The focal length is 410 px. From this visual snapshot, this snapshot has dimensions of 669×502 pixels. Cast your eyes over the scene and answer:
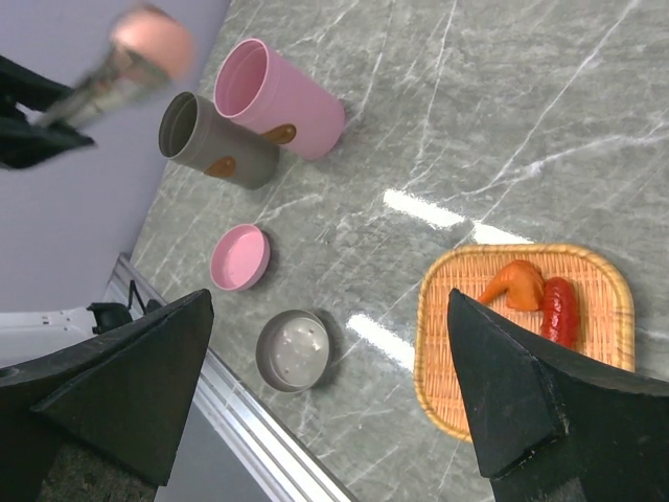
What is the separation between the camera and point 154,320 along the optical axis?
11.0cm

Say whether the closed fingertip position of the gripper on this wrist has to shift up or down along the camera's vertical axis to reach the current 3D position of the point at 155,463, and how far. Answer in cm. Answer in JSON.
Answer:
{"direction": "down", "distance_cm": 3.7}

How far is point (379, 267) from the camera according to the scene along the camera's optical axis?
0.529 m

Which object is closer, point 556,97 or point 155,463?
point 155,463

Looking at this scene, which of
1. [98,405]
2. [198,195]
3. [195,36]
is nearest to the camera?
[98,405]

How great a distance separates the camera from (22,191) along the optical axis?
768mm

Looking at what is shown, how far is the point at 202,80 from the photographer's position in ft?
2.914

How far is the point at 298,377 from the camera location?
558 millimetres

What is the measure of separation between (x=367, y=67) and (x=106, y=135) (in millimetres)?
565

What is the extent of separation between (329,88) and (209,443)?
59.9 cm

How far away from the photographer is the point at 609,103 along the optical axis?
1.329 feet

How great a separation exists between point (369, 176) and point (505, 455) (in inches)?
19.42

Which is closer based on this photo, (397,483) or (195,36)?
(397,483)

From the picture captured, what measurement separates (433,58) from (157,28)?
36.8 cm

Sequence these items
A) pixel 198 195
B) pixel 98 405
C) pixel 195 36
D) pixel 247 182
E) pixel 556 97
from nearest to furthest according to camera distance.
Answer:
pixel 98 405, pixel 556 97, pixel 247 182, pixel 198 195, pixel 195 36

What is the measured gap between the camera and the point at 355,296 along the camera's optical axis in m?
0.543

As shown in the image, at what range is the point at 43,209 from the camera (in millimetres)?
803

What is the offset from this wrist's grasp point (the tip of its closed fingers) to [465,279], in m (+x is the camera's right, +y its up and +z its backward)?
(0.139, -0.015, -0.295)

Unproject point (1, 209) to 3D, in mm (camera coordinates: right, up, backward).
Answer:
(-636, 73, -758)

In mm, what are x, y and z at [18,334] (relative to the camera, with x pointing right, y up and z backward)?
(-450, -119, -564)

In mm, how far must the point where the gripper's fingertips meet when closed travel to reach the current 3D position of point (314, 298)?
439

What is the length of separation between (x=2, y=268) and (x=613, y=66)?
1.037 metres

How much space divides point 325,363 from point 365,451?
115 mm

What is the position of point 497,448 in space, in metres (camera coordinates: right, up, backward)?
(0.038, -0.049, -0.100)

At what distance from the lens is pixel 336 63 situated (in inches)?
25.37

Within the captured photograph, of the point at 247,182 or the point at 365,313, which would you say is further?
the point at 247,182

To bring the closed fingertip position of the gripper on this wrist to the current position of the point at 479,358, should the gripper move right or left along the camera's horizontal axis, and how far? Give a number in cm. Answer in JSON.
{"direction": "right", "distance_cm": 4.3}
